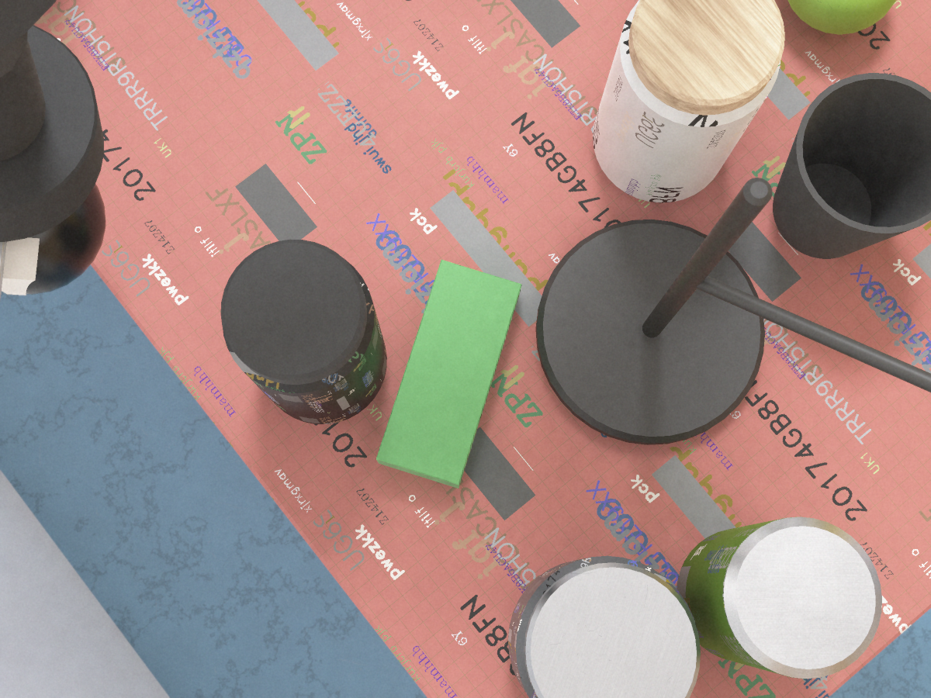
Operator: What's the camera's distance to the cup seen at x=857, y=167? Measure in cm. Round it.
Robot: approximately 68 cm
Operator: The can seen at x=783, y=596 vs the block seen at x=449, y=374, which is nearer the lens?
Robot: the can
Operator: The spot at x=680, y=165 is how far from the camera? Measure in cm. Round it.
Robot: approximately 62 cm
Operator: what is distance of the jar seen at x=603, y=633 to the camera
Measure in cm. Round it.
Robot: approximately 54 cm
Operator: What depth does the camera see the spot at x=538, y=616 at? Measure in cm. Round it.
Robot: approximately 54 cm
